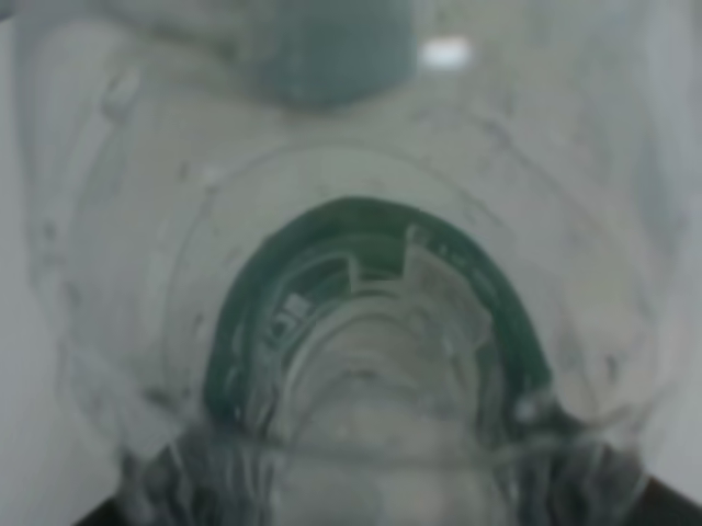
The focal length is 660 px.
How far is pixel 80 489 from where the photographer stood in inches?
7.70

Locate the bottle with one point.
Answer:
(362, 330)

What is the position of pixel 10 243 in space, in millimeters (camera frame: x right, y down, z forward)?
(-131, -9, 254)

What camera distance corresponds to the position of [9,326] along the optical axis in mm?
235

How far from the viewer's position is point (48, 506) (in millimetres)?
196

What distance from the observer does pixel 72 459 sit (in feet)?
0.660

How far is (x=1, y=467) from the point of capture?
209mm

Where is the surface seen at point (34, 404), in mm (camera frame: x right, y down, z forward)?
(-103, 44, 216)

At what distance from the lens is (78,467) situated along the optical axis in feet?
0.654

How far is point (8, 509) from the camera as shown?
201 mm

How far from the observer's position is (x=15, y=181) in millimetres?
269
